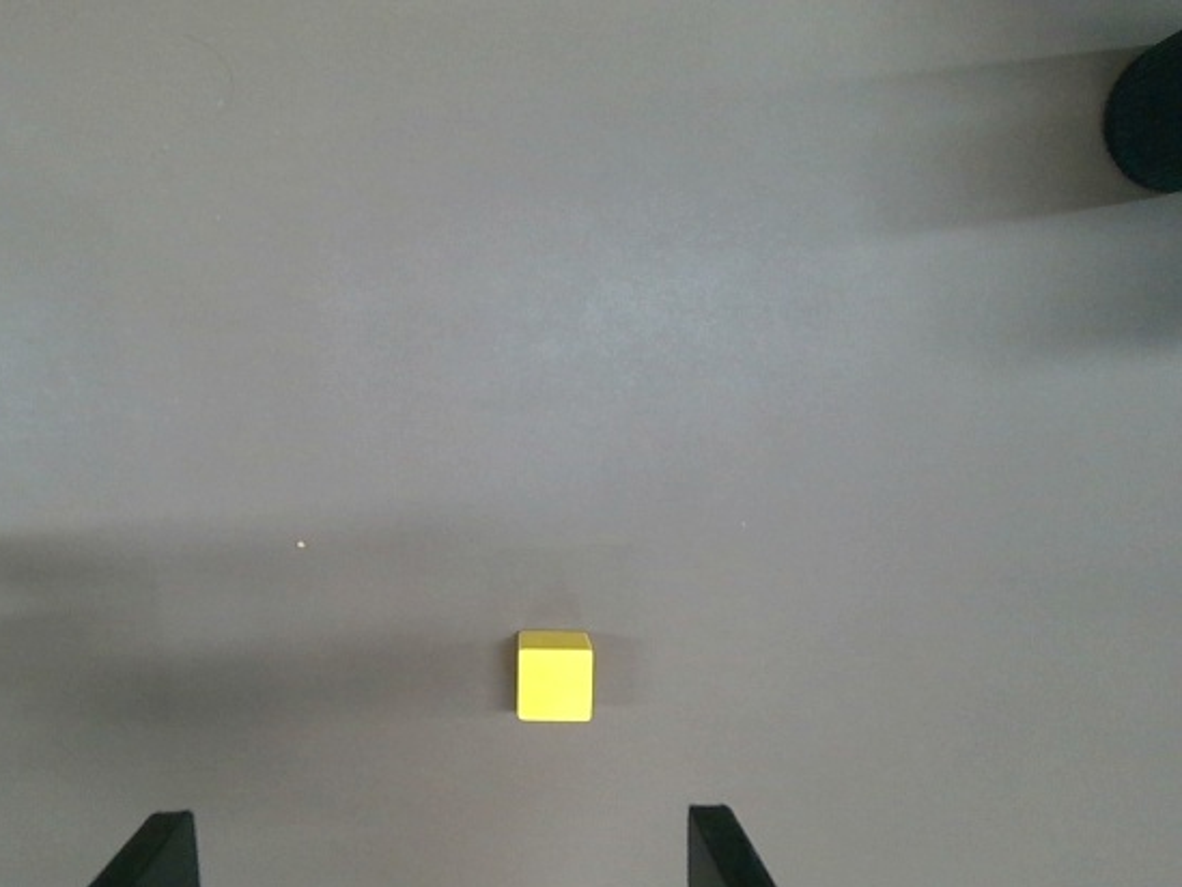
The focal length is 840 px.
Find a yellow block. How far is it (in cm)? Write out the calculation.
Location: (552, 657)
Opposite edges: (555, 631), (555, 720)
Size in the image = 720 - 631 = 89 px
Actual size ≈ 6.0 cm
Depth = focal length · actual size / size in the image = 840 · 6.0 / 89 = 56.6 cm
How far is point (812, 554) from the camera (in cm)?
58.9
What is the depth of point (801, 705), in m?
0.603
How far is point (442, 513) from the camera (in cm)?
59.2
